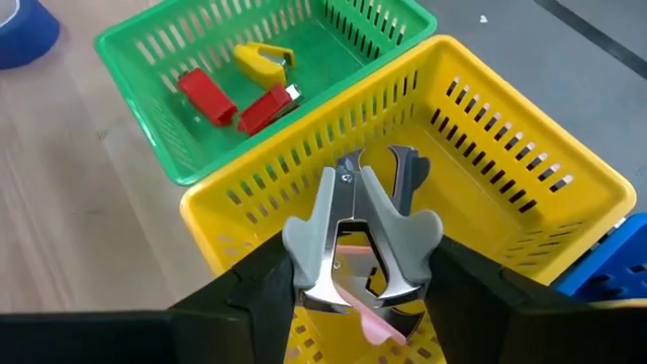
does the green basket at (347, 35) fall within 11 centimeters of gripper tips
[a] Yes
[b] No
b
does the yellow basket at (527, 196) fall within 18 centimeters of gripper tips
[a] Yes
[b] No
a
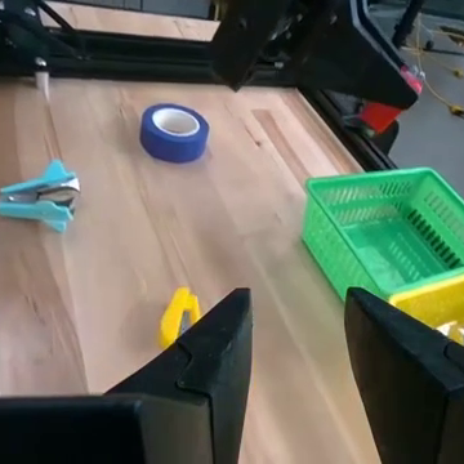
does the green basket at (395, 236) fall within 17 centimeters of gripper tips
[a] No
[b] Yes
a
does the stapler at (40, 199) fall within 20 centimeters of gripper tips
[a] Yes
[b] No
b
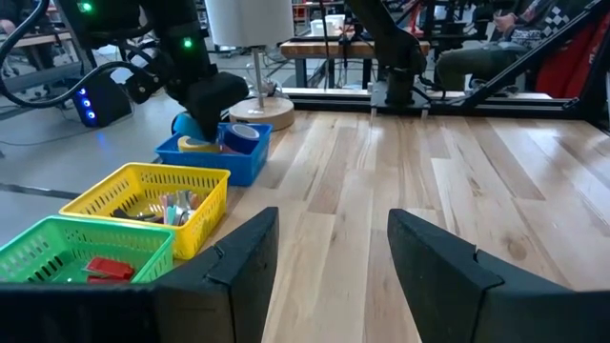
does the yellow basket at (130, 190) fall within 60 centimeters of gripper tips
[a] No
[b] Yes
b
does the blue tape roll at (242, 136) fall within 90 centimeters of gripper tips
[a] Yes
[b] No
a
